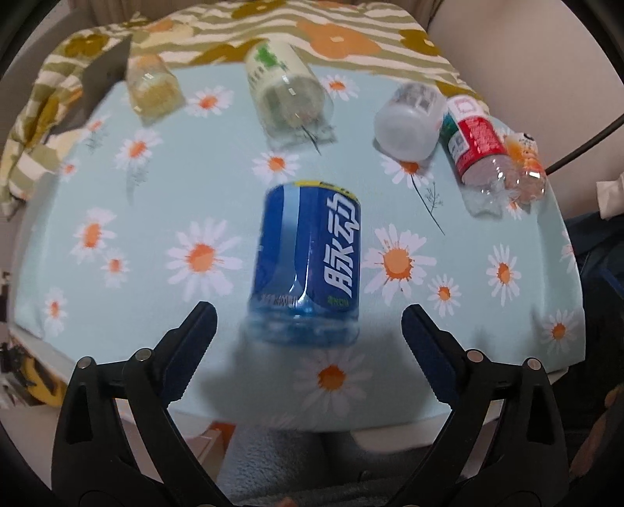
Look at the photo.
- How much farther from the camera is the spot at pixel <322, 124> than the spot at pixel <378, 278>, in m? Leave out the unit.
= 0.045
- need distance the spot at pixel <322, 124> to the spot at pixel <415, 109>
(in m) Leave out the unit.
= 0.095
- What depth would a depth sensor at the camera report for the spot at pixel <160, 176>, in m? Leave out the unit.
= 0.190
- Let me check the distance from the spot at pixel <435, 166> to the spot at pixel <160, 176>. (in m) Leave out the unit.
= 0.278
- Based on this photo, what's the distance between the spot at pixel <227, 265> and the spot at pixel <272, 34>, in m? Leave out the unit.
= 0.739
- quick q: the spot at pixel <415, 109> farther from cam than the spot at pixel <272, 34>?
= No.
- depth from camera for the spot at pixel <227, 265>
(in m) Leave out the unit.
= 0.171
